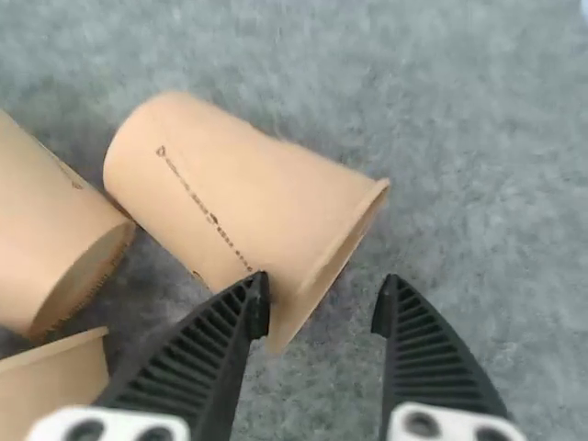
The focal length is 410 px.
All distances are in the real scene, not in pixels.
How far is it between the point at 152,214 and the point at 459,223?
0.454 feet

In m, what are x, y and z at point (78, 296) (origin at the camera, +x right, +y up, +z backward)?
(-0.083, -0.028, -0.153)

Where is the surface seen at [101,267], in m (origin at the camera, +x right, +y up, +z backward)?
(-0.076, -0.018, -0.157)

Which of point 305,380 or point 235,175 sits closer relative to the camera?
point 235,175

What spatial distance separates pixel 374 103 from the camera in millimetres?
213

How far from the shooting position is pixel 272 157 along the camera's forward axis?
0.477 feet

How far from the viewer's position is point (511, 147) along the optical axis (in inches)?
8.41

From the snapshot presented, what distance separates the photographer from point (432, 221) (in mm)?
198

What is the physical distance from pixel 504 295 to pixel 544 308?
19mm

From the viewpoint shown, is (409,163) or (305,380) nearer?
(305,380)

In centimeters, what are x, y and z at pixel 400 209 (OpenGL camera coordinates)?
(4.6, 0.6, -19.8)

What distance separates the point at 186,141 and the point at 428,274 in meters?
0.121

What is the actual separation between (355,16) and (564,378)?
205mm

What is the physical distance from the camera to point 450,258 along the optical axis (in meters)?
0.194

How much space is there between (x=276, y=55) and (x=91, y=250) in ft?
0.443

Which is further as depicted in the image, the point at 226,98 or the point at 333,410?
the point at 226,98

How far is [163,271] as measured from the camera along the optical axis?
17.8 centimetres

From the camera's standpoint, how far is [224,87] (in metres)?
0.206

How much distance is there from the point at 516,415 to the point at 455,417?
0.131 meters

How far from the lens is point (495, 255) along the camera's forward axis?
0.197 meters

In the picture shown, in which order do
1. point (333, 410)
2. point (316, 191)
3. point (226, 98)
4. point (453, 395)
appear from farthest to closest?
point (226, 98)
point (333, 410)
point (316, 191)
point (453, 395)

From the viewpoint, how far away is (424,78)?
0.721ft

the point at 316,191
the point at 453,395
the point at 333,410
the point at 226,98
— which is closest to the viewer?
the point at 453,395
